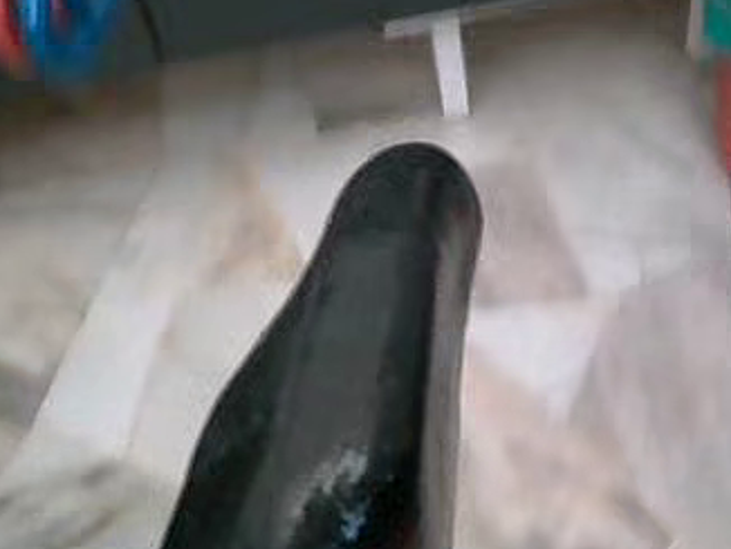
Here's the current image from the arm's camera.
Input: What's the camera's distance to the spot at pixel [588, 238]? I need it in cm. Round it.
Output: about 104 centimetres
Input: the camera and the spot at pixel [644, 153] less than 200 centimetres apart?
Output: yes
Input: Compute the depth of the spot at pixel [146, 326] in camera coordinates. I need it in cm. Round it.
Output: about 106 centimetres
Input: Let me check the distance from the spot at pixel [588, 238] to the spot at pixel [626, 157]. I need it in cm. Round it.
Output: about 16 centimetres
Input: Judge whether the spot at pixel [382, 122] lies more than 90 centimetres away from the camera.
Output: yes
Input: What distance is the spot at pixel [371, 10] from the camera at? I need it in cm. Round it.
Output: about 102 centimetres
